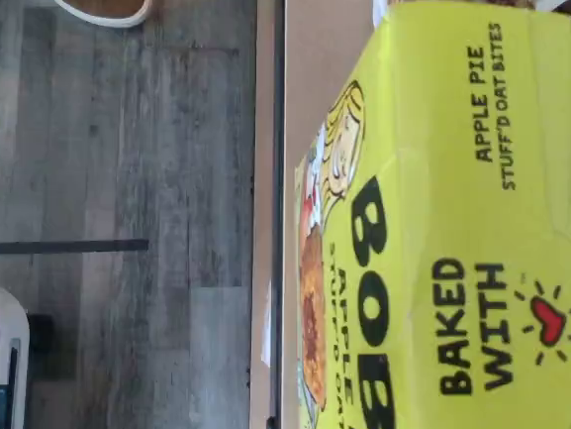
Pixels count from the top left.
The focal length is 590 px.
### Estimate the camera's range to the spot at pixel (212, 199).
40.3 inches

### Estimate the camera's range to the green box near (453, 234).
5.1 inches

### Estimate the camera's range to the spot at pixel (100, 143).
40.5 inches

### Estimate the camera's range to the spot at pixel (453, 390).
4.9 inches

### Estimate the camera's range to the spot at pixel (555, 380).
4.9 inches

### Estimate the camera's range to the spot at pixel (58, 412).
36.7 inches

